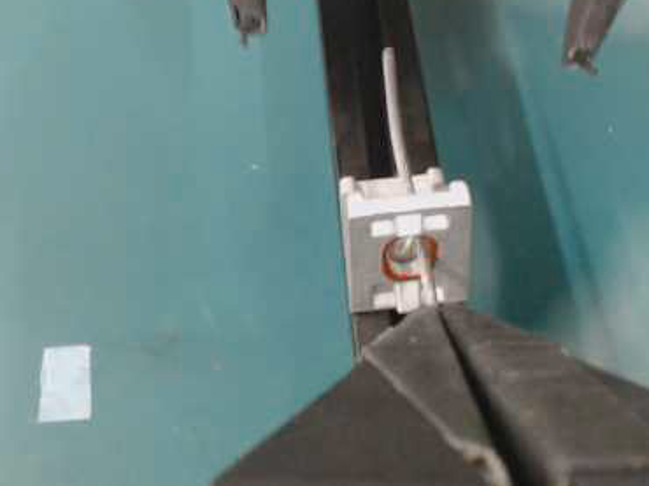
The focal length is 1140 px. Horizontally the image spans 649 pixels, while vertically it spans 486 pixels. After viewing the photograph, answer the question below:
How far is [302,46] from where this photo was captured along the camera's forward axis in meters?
0.290

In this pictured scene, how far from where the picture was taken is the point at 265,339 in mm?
237

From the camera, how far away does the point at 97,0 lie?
30.5 cm

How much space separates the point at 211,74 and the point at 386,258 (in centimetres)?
11.8

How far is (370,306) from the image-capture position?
0.195 metres

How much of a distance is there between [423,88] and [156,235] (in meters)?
0.070

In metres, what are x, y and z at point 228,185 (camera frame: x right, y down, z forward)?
(-0.022, -0.013, 0.264)

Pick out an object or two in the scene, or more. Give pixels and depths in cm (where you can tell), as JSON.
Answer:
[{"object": "wire", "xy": [395, 109]}, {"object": "fitting", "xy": [406, 241], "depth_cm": 18.0}]

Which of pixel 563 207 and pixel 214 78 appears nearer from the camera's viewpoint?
pixel 563 207

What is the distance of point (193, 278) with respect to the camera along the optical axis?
249 mm

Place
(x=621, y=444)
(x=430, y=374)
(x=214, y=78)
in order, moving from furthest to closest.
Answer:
1. (x=214, y=78)
2. (x=430, y=374)
3. (x=621, y=444)

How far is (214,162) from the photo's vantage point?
268 mm

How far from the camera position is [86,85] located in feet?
0.941

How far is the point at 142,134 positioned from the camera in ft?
0.904

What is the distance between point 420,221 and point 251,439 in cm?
7.0

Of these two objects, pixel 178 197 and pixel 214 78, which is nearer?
pixel 178 197

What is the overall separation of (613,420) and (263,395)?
0.138 meters

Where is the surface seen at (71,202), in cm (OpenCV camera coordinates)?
(-5.9, -0.9, 26.4)
